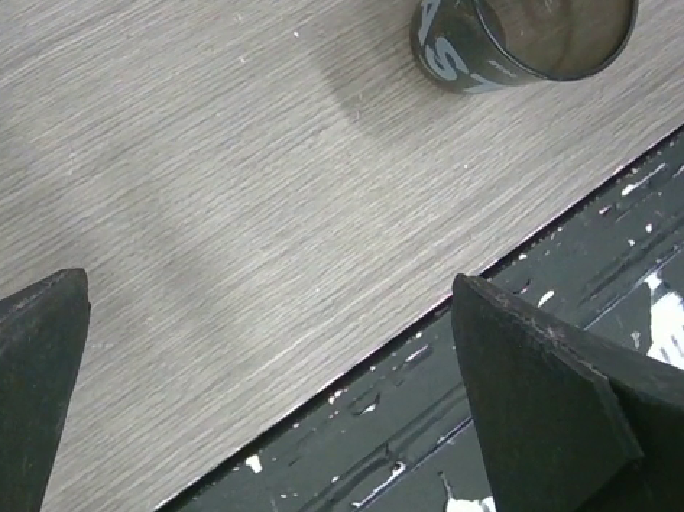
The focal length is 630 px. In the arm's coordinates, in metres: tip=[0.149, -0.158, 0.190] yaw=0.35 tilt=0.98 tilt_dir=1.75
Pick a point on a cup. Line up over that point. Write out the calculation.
Cup: pixel (524, 18)
Going straight down, the gripper lands at: (186, 273)
Gap right in the picture: about 0.184 m
Gap up in the picture: about 0.143 m
Picture right, in the arm's axes = (cos(yaw), sin(yaw)) = (cos(0.35), sin(0.35)) = (0.939, 0.343)
Picture up, in the arm's axes = (-sin(yaw), cos(yaw)) = (-0.343, 0.939)
Move = gap right * picture right + gap up * picture up = 0.184 * (0.939, 0.343) + 0.143 * (-0.343, 0.939) = (0.124, 0.197) m
Target = tip + move = (0.149, -0.158) + (0.124, 0.197) = (0.273, 0.039) m
Distance to move = sqrt(0.124^2 + 0.197^2) = 0.233 m
Lined up already (within 0.02 m)? 0.233 >= 0.02, so no
